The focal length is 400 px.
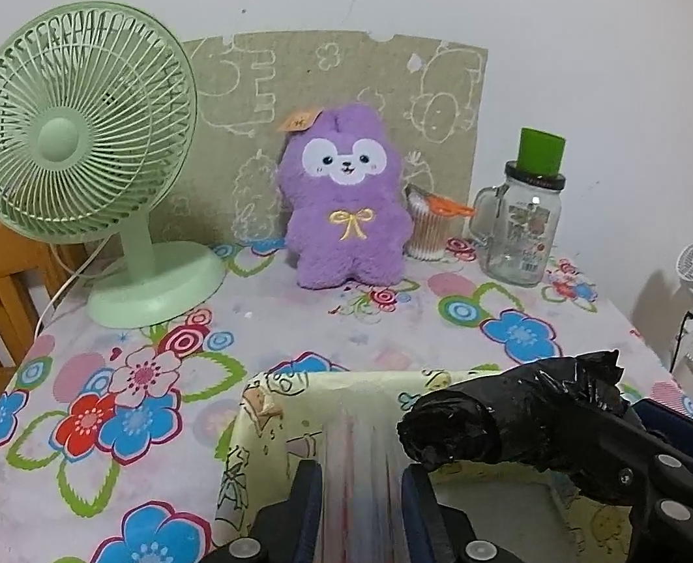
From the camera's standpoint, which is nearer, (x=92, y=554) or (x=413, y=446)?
(x=413, y=446)

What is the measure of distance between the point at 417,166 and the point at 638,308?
1.883ft

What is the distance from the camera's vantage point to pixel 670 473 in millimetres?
61

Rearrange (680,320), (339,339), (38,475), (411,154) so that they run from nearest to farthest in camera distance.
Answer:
(38,475) < (339,339) < (411,154) < (680,320)

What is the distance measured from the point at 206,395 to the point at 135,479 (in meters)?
0.09

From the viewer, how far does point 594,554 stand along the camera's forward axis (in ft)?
0.48

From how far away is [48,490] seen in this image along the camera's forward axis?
0.20m

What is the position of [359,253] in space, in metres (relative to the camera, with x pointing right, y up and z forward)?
(0.013, 0.029, 0.413)

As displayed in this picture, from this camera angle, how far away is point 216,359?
1.084ft

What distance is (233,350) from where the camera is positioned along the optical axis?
1.116 feet

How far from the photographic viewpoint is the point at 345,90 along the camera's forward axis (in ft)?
1.51

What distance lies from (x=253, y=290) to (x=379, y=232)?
0.15 m

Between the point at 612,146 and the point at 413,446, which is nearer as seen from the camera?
the point at 413,446

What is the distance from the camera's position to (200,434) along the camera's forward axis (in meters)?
0.26

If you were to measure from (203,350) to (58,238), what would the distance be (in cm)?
17.4

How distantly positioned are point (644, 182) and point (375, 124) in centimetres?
48.1

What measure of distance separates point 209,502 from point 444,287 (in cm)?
32.7

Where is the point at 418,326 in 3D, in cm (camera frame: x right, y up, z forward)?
(6.9, -4.2, 37.5)

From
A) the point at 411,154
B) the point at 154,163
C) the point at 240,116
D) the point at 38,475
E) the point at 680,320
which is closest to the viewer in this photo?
the point at 38,475

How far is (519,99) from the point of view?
47.8 cm

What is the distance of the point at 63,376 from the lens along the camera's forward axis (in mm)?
306

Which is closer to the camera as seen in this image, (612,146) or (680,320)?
(612,146)

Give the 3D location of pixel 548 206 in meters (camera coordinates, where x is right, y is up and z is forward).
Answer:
(0.222, 0.094, 0.406)
